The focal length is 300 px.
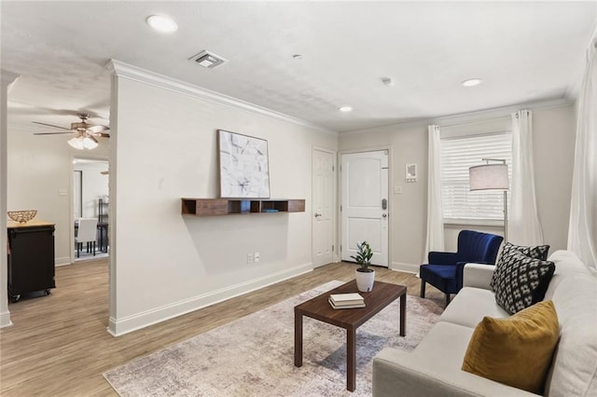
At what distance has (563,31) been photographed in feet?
7.26

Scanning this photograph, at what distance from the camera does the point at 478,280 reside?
2.65 metres

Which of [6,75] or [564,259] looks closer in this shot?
[564,259]

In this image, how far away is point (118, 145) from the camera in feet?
9.03

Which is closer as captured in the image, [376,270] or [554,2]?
[554,2]

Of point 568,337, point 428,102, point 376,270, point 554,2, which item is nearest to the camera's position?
point 568,337

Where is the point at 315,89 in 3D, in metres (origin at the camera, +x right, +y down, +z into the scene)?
(0.20, -1.24, 3.46)

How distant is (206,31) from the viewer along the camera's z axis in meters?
2.21

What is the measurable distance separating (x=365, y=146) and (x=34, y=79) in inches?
179

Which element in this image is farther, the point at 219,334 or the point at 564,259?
the point at 219,334

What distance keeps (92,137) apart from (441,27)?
4830 millimetres

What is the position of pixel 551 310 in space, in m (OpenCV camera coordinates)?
(1.02, 0.45, 1.23)

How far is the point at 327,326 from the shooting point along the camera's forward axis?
2852 mm

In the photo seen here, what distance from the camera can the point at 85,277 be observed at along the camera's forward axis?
479 cm

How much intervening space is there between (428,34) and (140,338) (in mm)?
3423

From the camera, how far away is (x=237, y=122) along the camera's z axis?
388 cm

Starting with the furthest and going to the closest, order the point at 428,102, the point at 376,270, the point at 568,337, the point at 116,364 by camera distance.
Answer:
the point at 376,270, the point at 428,102, the point at 116,364, the point at 568,337

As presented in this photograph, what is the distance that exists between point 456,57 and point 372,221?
10.5 feet

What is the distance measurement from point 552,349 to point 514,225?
11.2ft

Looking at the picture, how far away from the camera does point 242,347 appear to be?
2479mm

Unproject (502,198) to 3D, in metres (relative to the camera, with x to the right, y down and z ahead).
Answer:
(2.81, -0.01, 4.18)

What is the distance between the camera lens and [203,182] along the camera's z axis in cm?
349

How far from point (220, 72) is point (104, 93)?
1617 millimetres
